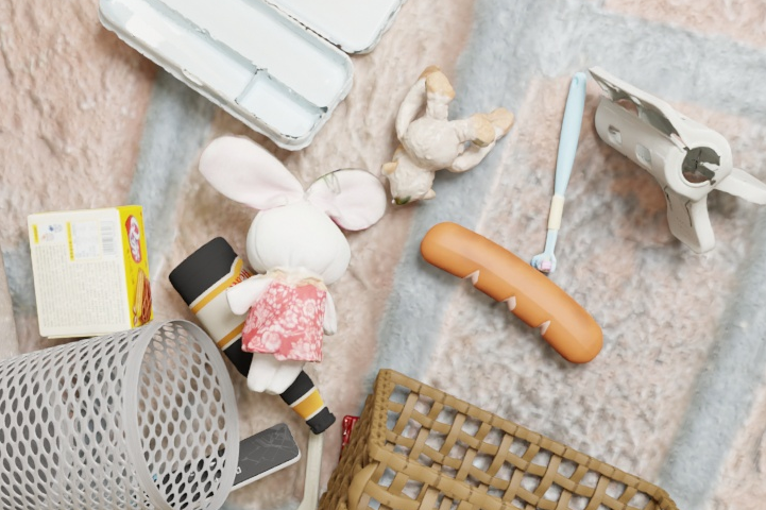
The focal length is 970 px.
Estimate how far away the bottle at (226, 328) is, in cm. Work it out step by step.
Opposite edges: (193, 253), (321, 434)
Actual span: about 18.5 cm
Apparent span = sqrt((321 - 193)^2 + (434 - 253)^2) = 222 px
Depth = focal length * actual span / apparent span = 970 * 18.5 / 222 = 80.8 cm
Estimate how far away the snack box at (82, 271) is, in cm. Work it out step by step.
Opposite edges: (84, 209), (96, 336)
Actual span: about 10.8 cm
Apparent span = sqrt((96 - 84)^2 + (336 - 209)^2) = 128 px
Depth = focal length * actual span / apparent span = 970 * 10.8 / 128 = 81.8 cm
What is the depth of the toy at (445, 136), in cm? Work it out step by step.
Opposite edges: (454, 90), (390, 197)
Actual span: about 9.7 cm
Apparent span = sqrt((454 - 390)^2 + (197 - 90)^2) = 125 px
Depth = focal length * actual span / apparent span = 970 * 9.7 / 125 = 75.3 cm
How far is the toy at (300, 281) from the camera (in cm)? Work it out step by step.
Opposite edges: (254, 142), (254, 392)
Actual span: about 19.4 cm
Apparent span = 392 - 142 = 250 px
Depth = focal length * actual span / apparent span = 970 * 19.4 / 250 = 75.3 cm
